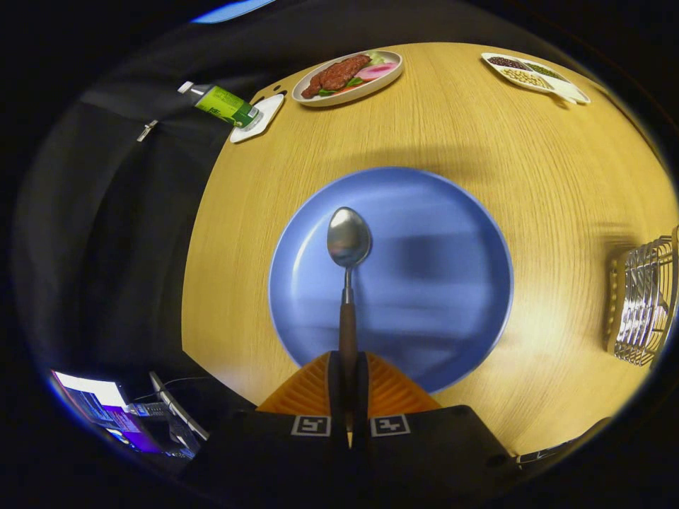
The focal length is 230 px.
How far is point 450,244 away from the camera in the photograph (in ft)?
0.54

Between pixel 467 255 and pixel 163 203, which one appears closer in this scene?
pixel 467 255

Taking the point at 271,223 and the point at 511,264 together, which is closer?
the point at 511,264

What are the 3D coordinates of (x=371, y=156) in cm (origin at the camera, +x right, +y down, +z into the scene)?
(3.3, -12.2, 22.9)

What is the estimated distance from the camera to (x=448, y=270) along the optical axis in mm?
161

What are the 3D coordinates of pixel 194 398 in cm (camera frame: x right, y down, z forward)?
(-64.9, 70.1, 65.9)

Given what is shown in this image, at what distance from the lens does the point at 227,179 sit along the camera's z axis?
1.259 feet

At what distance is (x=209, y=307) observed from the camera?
0.33m

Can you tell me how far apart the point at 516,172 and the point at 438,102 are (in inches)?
5.64

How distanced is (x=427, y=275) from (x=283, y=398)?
139mm

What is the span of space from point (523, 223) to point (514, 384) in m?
0.15

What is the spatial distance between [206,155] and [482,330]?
3.232 ft

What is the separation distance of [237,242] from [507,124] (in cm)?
38.5

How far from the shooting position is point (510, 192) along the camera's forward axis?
151 mm

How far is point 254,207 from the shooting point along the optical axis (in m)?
0.31

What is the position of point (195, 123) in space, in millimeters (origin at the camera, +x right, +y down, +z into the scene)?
(-551, -575, 607)

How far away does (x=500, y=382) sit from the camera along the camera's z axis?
121 mm

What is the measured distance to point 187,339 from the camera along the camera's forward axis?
360 millimetres

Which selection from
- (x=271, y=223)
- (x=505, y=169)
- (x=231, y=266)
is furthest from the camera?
(x=231, y=266)

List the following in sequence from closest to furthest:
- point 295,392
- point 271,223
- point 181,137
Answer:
point 295,392 < point 271,223 < point 181,137

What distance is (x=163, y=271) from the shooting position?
0.65m

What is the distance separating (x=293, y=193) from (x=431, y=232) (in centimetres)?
17.7
